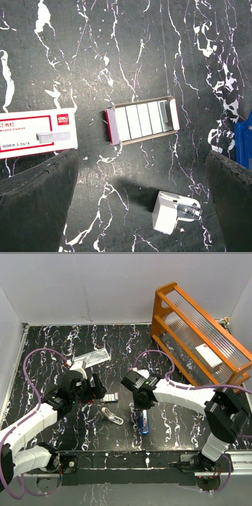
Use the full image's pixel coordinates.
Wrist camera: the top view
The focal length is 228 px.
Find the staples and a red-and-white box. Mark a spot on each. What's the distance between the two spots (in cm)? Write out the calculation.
Staples: pixel (141, 119), depth ~ 24.5 cm
Red-and-white box: pixel (31, 134), depth ~ 19.3 cm
Difference across the image ~ 9.4 cm
Depth difference = 24.5 - 19.3 = 5.2 cm
Total distance = sqrt(difference across the image**2 + depth difference**2) = sqrt(9.4**2 + 5.2**2) = 10.7 cm
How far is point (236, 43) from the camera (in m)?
0.306
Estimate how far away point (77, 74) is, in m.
0.222
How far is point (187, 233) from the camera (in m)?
0.284
